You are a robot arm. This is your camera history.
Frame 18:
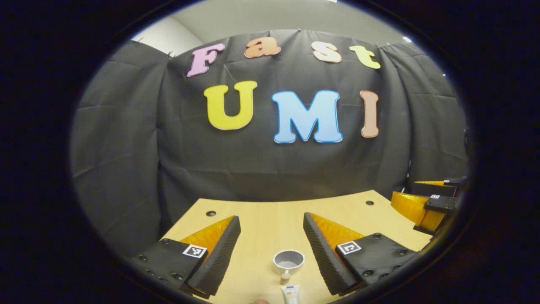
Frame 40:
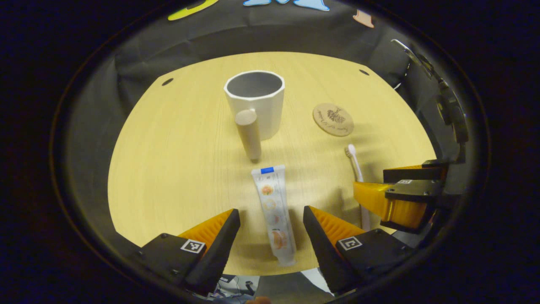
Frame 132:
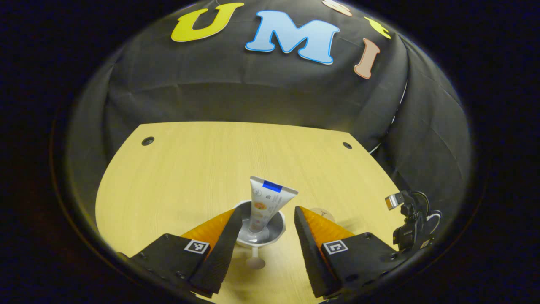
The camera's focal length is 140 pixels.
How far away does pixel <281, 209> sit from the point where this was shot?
around 28.4 centimeters
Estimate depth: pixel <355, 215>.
around 29.1 centimeters
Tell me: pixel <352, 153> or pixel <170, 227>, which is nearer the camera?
pixel <170, 227>
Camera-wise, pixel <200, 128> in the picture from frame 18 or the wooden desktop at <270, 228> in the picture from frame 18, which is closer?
the wooden desktop at <270, 228> in the picture from frame 18
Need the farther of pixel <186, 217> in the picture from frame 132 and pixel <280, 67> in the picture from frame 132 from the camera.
pixel <280, 67> in the picture from frame 132
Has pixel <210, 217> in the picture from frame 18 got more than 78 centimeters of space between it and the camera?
no
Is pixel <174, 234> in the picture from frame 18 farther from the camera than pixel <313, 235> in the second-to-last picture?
yes
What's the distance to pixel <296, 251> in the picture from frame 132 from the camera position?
around 20.0 centimeters
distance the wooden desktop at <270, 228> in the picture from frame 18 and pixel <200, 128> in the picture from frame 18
around 73.5 centimeters
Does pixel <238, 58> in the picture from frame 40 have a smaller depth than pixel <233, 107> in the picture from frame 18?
yes
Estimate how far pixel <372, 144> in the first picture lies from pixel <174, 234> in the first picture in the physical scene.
around 126.0 centimeters
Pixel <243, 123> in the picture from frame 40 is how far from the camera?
around 12.7 centimeters
